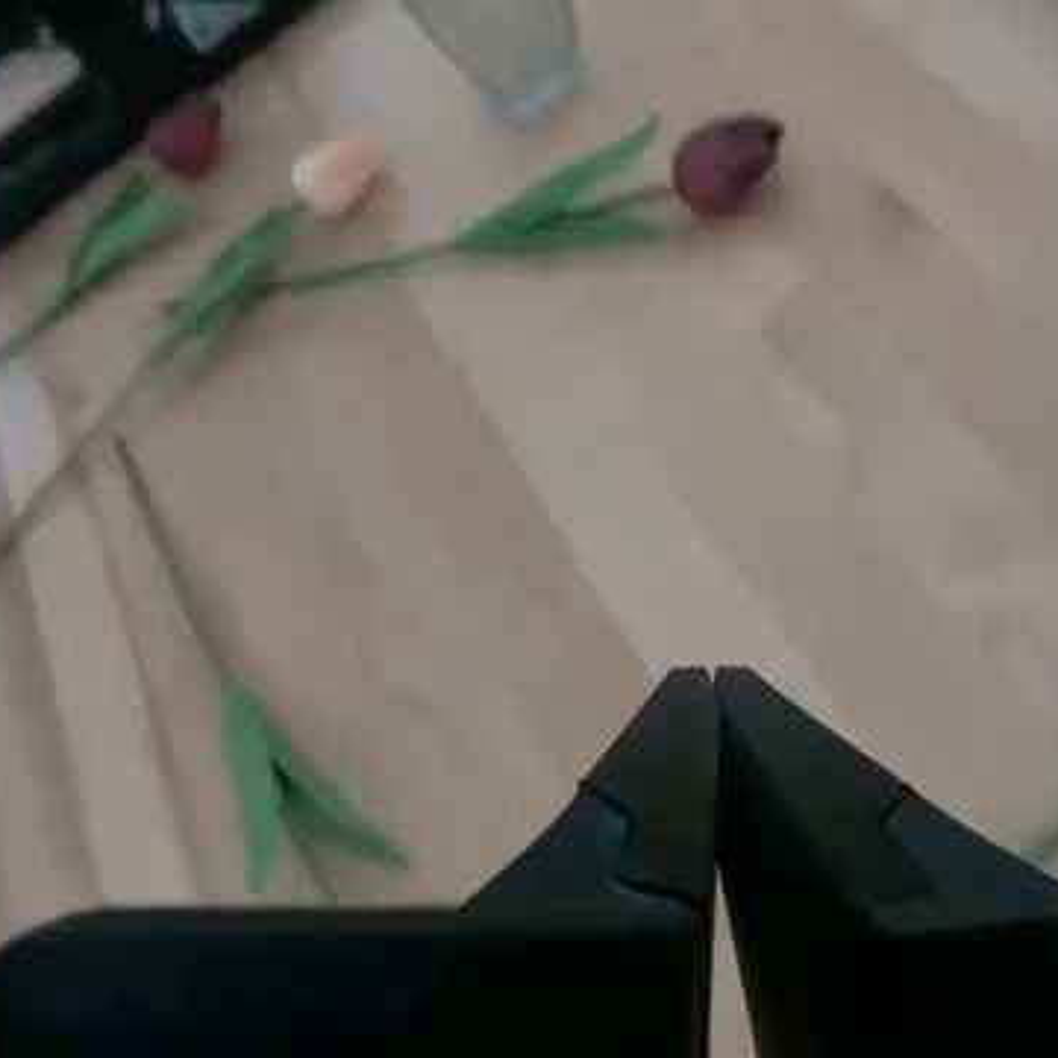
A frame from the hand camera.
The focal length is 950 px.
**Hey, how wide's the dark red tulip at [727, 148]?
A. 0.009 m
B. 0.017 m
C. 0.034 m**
C

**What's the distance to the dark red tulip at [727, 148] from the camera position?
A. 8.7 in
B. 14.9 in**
B

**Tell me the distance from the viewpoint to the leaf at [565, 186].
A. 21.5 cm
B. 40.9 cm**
B

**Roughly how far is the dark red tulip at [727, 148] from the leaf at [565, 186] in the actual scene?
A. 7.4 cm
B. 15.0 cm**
A

